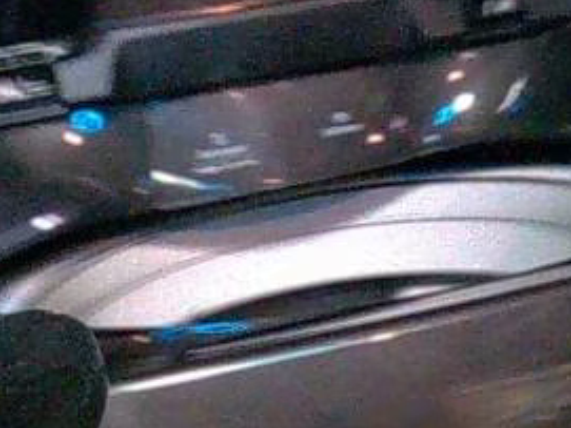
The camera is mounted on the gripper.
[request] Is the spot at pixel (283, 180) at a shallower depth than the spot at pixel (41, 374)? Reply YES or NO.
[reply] NO.
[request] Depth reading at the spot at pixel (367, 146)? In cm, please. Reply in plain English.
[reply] Roughly 60.5 centimetres from the viewpoint.
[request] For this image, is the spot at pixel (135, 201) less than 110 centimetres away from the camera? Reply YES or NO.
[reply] YES.
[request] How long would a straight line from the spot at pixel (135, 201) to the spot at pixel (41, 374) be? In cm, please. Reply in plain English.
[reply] Estimated: 49.3 centimetres.
